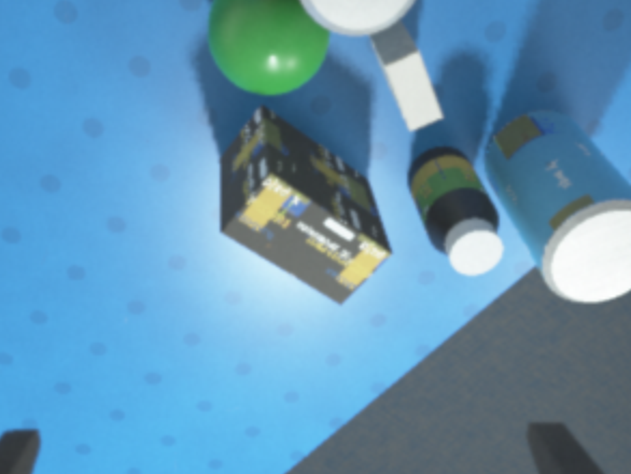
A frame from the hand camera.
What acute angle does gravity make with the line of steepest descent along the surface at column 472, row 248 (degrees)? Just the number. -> 89
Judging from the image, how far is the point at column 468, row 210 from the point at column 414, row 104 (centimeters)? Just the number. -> 8
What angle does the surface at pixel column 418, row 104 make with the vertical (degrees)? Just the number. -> 90
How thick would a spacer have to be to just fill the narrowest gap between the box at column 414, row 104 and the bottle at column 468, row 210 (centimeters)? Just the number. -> 6
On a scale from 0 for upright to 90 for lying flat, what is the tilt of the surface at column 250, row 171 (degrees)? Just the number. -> 0
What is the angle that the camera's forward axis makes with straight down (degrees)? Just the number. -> 33
